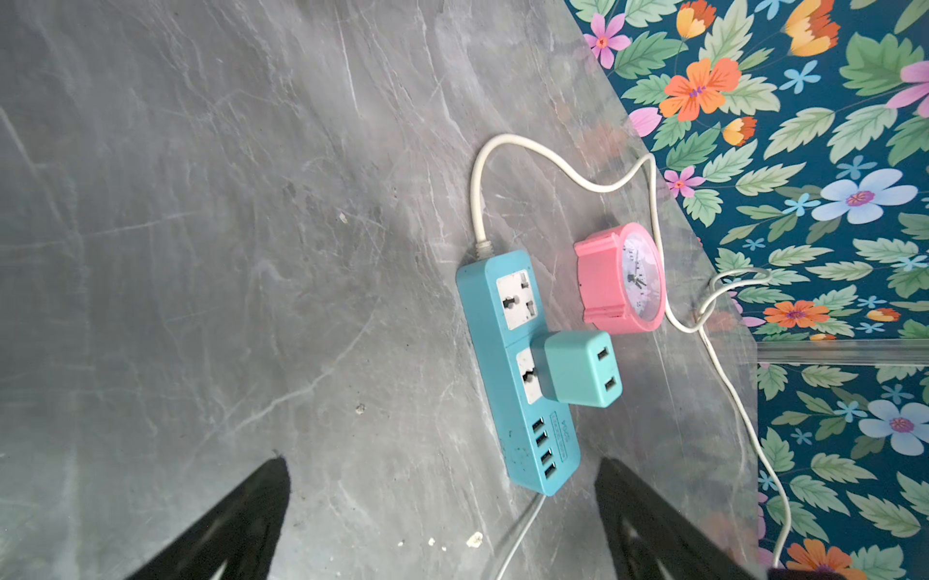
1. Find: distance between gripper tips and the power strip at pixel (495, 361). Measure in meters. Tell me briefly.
Around 0.133 metres to the power strip at pixel (495, 361).
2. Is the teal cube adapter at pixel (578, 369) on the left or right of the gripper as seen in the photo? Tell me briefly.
Right, I think.
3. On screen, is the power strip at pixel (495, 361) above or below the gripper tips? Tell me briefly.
The power strip at pixel (495, 361) appears above the gripper tips in the 2D image.
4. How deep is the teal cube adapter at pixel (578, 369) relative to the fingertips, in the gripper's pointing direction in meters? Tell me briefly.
About 0.100 metres, forward only.
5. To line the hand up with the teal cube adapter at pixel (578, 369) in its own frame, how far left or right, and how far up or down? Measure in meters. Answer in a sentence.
To center the teal cube adapter at pixel (578, 369) on the tool axis, the gripper moves 0.082 metres right and 0.046 metres down.
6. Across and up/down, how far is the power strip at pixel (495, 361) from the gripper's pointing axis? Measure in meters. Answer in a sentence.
To line the gripper up with the power strip at pixel (495, 361) in its own frame, it should move 0.032 metres right and 0.053 metres down.
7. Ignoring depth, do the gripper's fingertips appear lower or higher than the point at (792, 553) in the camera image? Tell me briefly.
In the camera image, the gripper's fingertips appear higher than the point at (792, 553).
